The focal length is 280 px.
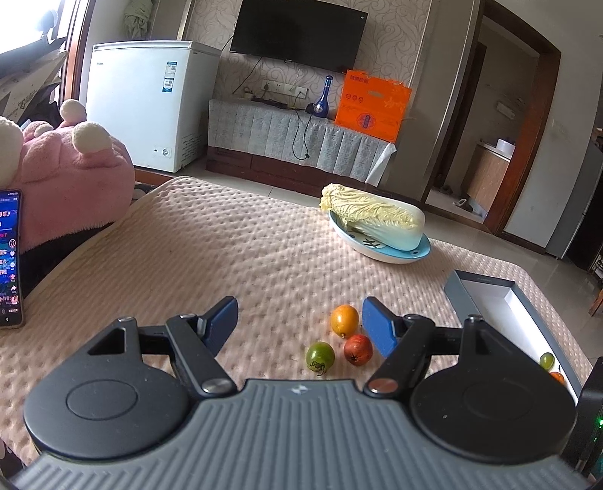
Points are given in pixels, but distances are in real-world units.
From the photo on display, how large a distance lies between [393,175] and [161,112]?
5.706 feet

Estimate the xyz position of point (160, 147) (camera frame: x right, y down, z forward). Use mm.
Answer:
(-875, -557, 1547)

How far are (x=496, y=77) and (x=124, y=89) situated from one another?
3.91 meters

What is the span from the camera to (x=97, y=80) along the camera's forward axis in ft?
4.24

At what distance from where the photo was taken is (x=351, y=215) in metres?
0.49

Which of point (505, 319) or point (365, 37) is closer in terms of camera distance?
point (505, 319)

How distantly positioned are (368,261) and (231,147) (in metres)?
1.55

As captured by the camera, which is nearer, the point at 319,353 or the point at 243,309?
the point at 319,353

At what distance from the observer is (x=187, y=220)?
1.400ft

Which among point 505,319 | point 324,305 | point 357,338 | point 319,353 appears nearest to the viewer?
point 319,353

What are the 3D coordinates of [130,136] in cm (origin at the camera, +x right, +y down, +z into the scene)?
(-110.8, -65.0, 150.7)

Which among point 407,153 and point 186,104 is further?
point 407,153

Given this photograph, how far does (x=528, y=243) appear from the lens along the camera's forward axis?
2291 mm

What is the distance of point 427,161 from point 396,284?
196.0cm

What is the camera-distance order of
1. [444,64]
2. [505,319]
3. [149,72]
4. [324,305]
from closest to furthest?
1. [324,305]
2. [505,319]
3. [149,72]
4. [444,64]

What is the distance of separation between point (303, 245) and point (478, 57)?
12.001 feet

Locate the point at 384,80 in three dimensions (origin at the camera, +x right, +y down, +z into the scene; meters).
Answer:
(0.490, -0.915, 1.420)

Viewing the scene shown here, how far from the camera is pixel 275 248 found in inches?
16.63

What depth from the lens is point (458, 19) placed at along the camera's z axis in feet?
4.70

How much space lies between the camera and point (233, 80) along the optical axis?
1886 mm

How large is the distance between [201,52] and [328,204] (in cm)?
154.2

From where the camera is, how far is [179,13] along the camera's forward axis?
61.69 inches

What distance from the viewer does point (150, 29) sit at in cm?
161.4
